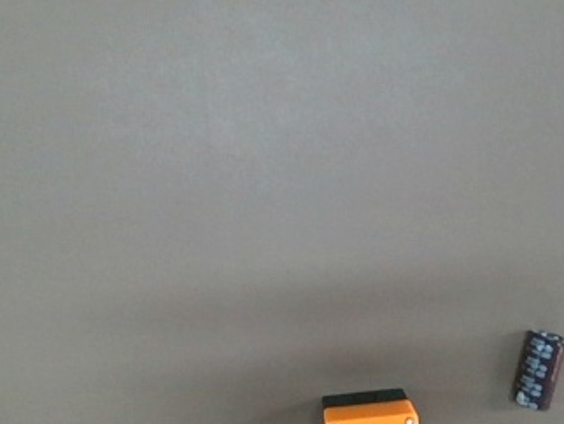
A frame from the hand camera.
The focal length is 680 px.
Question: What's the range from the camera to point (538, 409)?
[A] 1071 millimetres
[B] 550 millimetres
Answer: B

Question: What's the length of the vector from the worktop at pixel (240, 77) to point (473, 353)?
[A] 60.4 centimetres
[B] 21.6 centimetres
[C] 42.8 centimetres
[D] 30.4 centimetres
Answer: D

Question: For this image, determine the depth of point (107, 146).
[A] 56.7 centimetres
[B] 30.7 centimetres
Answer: A

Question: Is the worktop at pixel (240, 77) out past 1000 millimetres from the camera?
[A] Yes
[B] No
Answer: B

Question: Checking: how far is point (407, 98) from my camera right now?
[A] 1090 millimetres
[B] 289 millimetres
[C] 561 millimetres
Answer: C

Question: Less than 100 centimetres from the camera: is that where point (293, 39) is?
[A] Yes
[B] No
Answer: A

